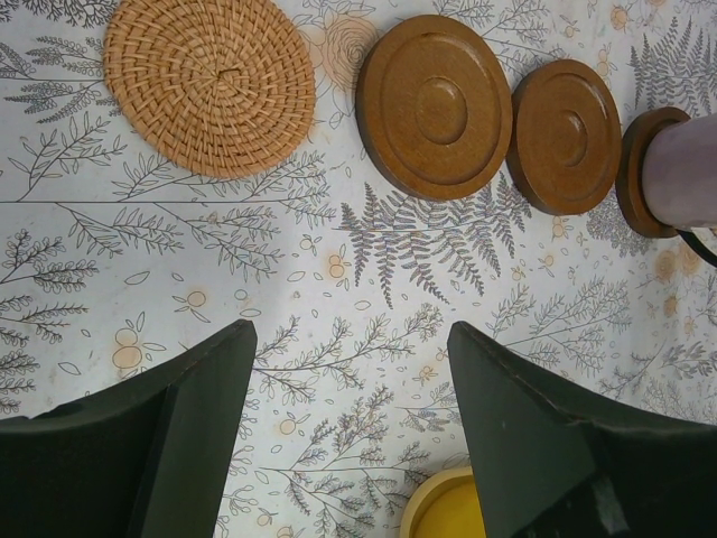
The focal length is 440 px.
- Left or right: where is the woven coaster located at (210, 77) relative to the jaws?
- left
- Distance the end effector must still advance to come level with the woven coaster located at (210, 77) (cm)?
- 12.8 cm
